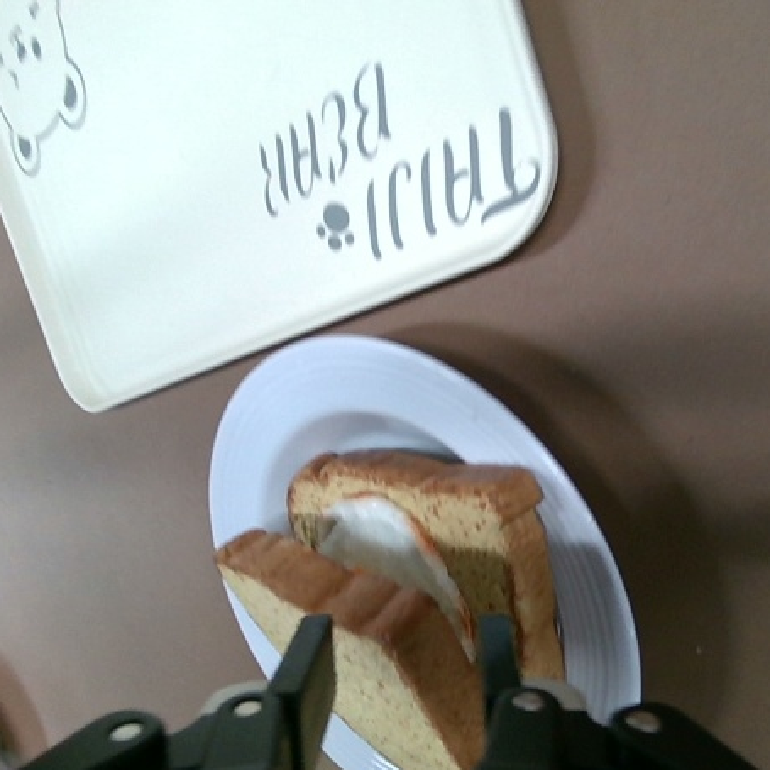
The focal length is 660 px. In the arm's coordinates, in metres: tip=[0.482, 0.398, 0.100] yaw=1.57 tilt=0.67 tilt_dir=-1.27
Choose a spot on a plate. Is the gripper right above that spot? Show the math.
Plate: at (329, 393)
Going straight down, the gripper lands at: (513, 558)
Gap right in the picture: about -0.094 m
Gap up in the picture: about 0.035 m
Picture right, in the arm's axes = (cos(yaw), sin(yaw)) = (cos(1.57), sin(1.57)) = (0.001, 1.000)
Picture up, in the arm's axes = (-sin(yaw), cos(yaw)) = (-1.000, 0.001)
Move = gap right * picture right + gap up * picture up = -0.094 * (0.001, 1.000) + 0.035 * (-1.000, 0.001) = (-0.035, -0.094) m
New position = tip + move = (0.482, 0.398) + (-0.035, -0.094) = (0.447, 0.304) m
Distance to move = sqrt((-0.035)^2 + (-0.094)^2) = 0.100 m
Lined up (within 0.02 m)? 0.100 >= 0.02, so no
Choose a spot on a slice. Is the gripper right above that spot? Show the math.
Slice: at (407, 694)
Going straight down, the gripper lands at: (513, 558)
Gap right in the picture: about -0.013 m
Gap up in the picture: about -0.031 m
Picture right, in the arm's axes = (cos(yaw), sin(yaw)) = (cos(1.57), sin(1.57)) = (0.001, 1.000)
Picture up, in the arm's axes = (-sin(yaw), cos(yaw)) = (-1.000, 0.001)
Move = gap right * picture right + gap up * picture up = -0.013 * (0.001, 1.000) + (-0.031) * (-1.000, 0.001) = (0.031, -0.013) m
New position = tip + move = (0.482, 0.398) + (0.031, -0.013) = (0.513, 0.385) m
Distance to move = sqrt(0.031^2 + (-0.013)^2) = 0.034 m
Lined up (within 0.02 m)? 0.034 >= 0.02, so no
